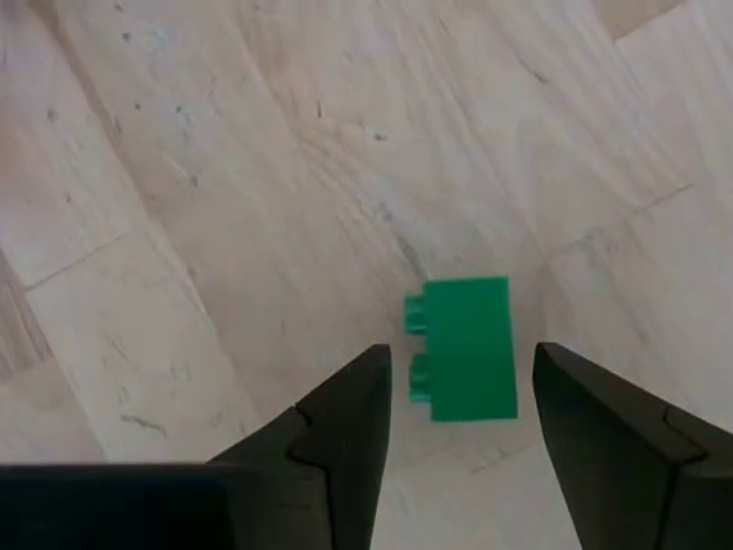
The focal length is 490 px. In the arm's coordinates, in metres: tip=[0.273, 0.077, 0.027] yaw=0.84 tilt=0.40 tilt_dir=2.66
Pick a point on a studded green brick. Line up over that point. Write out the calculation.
Studded green brick: at (461, 347)
Where the gripper would land: (462, 355)
Offset right in the picture ≈ -0.001 m
Offset up in the picture ≈ 0.002 m
Picture right, in the arm's axes = (cos(yaw), sin(yaw)) = (cos(0.84), sin(0.84)) = (0.667, 0.745)
Picture up, in the arm's axes = (-sin(yaw), cos(yaw)) = (-0.745, 0.667)
Move = offset right * picture right + offset up * picture up = -0.001 * (0.667, 0.745) + 0.002 * (-0.745, 0.667) = (-0.002, 0.001) m
New position = tip + move = (0.273, 0.077) + (-0.002, 0.001) = (0.271, 0.078) m
Distance to move = sqrt((-0.002)^2 + 0.001^2) = 0.002 m
Lined up to begin with (within 0.02 m)? 0.002 < 0.02, so yes
